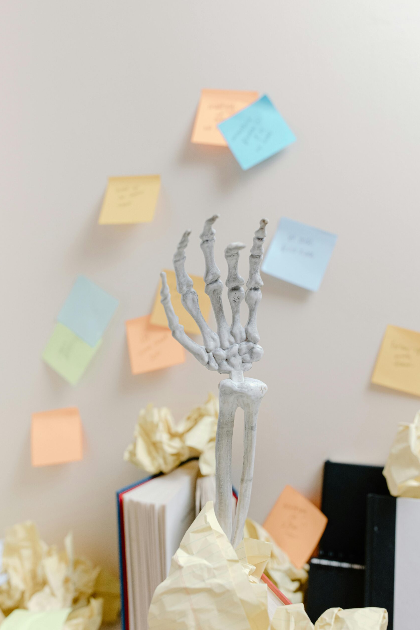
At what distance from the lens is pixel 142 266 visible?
81 centimetres

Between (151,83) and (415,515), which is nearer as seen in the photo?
(415,515)

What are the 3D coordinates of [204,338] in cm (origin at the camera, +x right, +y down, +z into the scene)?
(-1, 2, 44)

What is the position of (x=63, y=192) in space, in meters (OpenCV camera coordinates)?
(-0.28, -0.23, 0.83)

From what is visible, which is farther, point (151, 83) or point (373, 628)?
point (151, 83)

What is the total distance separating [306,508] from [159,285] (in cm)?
46

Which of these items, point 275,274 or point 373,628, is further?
point 275,274

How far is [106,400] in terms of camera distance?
829 mm

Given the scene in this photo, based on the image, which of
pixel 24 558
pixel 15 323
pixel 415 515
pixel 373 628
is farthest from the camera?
pixel 15 323

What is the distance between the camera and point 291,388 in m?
0.75

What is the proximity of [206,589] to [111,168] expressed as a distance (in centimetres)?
69

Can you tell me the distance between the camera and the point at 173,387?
31.6 inches

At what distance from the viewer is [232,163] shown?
0.77 m

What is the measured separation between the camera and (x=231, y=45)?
0.75 metres

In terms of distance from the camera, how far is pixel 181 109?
780 millimetres

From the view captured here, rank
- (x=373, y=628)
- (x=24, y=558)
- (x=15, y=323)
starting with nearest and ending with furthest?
(x=373, y=628), (x=24, y=558), (x=15, y=323)

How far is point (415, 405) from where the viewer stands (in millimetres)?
722

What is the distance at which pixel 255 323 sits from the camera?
45cm

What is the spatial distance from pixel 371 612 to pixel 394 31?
0.79 m

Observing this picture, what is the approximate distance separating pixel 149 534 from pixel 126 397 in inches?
10.7

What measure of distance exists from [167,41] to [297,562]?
0.91m

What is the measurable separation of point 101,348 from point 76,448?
0.20 meters

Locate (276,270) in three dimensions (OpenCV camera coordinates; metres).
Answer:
(0.11, -0.08, 0.75)
